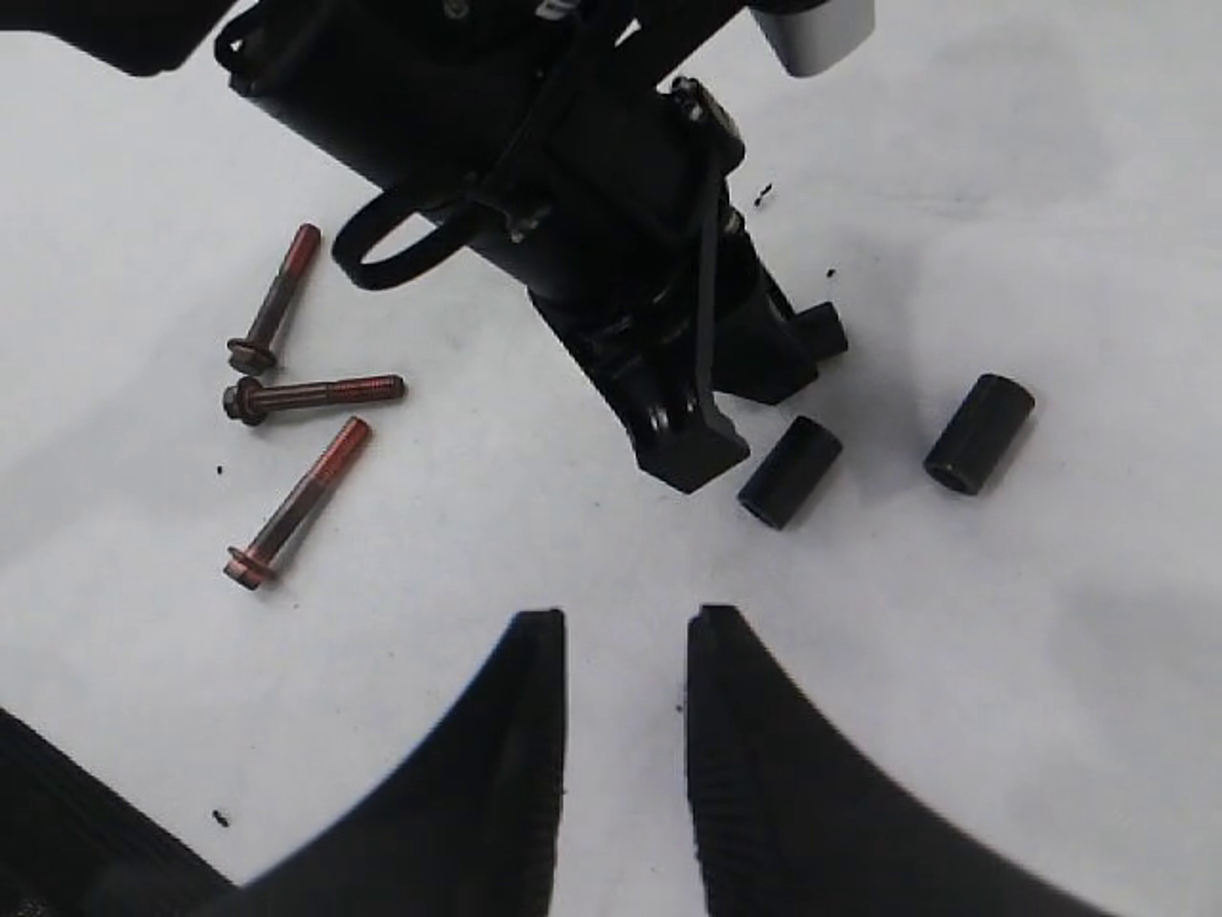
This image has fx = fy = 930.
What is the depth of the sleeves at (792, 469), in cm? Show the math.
True size ≈ 3.6 cm
Opposite edges: (756, 518), (824, 428)
Size in the image = √((824 − 756)² + (518 − 428)²) = 113 px
Depth = focal length × true size / size in the image = 930 × 3.6 / 113 = 29.6 cm
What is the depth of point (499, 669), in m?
0.10
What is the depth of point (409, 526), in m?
0.34
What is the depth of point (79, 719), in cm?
35.7
